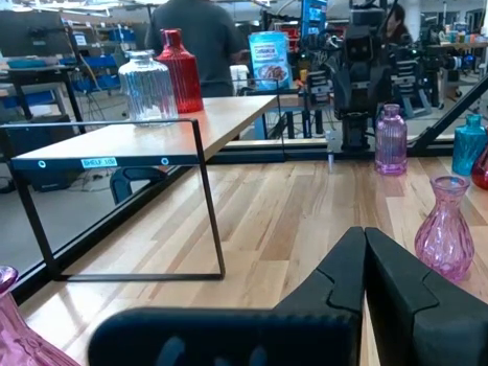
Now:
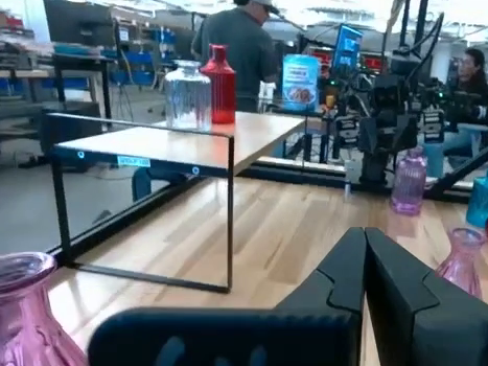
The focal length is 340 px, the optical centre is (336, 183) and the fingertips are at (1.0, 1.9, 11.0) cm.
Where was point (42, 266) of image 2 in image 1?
[3, 278]
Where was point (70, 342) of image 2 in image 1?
[53, 350]
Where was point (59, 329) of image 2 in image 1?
[37, 339]
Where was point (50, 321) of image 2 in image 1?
[27, 332]
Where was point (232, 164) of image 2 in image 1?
[201, 149]
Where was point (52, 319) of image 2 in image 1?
[29, 329]
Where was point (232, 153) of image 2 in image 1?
[199, 137]
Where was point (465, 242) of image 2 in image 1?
[449, 189]
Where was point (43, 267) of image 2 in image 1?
[3, 279]
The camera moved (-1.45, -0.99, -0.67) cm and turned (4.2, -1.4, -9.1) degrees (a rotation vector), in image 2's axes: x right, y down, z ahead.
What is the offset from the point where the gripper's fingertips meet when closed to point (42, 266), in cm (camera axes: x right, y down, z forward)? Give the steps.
Match in image 1: (3, 278)
Lens distortion: small
Corrected for the turn = (3, 278) rotated by (-4.2, 1.4, 9.1) degrees = (1, 249)
Parallax in x = 1 - 42 = -41 px
Pixels from centre = 1 - 336 = -335 px
Depth = (focal length × move right - pixels from centre × move ahead) / parallax = (340 × (-1.45) - (-335) × (-0.67)) / (-41) = (-493 - 224.45) / (-41) = -717.45 / (-41) = 17.5 cm
Right of the camera ≈ -15.4 cm
Down from the camera ≈ 4.3 cm
Offset = (right, down, depth) - fingertips = (-15.4, 4.3, 17.5) - (1.0, 1.9, 11.0) = (-16.4, 2.4, 6.5) cm
Between the fingers? no
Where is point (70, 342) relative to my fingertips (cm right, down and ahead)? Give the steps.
Match in image 1: (53, 350)
Lens distortion: small
Corrected for the turn = (53, 350) rotated by (-4.2, 1.4, 9.1) degrees = (33, 330)
Parallax in x = 33 - 70 = -37 px
Pixels from centre = 33 - 336 = -303 px
Depth = (focal length × move right - pixels from centre × move ahead) / parallax = (340 × (-1.45) - (-303) × (-0.67)) / (-37) = (-493 - 203.01) / (-37) = -696.01 / (-37) = 18.8 cm
Right of the camera ≈ -14.9 cm
Down from the camera ≈ 8.9 cm
Offset = (right, down, depth) - fingertips = (-14.9, 8.9, 18.8) - (1.0, 1.9, 11.0) = (-15.9, 7.0, 7.8) cm
Between the fingers? no
